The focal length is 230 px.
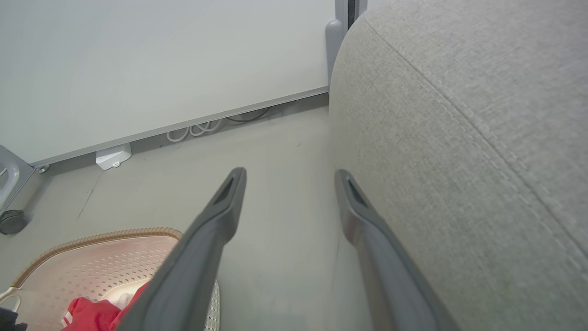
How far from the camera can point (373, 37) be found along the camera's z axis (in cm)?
22.2

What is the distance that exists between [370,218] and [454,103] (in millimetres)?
108

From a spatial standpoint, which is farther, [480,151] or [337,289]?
[337,289]

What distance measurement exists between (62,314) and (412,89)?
581mm

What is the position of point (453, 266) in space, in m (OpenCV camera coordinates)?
(0.086, 0.054, 0.116)

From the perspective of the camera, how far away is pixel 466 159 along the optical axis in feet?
0.383

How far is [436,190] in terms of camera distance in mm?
129

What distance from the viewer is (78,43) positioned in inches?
17.24

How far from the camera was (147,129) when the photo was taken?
619 mm

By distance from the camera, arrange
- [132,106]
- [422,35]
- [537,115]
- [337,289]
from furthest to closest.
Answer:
1. [132,106]
2. [337,289]
3. [422,35]
4. [537,115]

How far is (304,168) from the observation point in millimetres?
554

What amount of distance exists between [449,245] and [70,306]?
1.739 ft

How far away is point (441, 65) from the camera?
15.0 centimetres

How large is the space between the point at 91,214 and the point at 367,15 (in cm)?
74.6

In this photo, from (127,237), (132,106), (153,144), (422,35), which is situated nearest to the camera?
(422,35)

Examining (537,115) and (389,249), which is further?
(537,115)

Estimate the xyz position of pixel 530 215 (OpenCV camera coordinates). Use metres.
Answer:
(0.101, 0.021, 0.088)

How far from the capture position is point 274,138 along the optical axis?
2.100 ft

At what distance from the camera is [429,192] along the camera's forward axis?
13.4cm

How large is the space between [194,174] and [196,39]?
1.072 ft

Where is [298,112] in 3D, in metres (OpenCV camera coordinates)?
(0.023, -0.162, 0.700)

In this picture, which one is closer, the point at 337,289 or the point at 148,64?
the point at 337,289

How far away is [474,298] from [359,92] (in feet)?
0.605
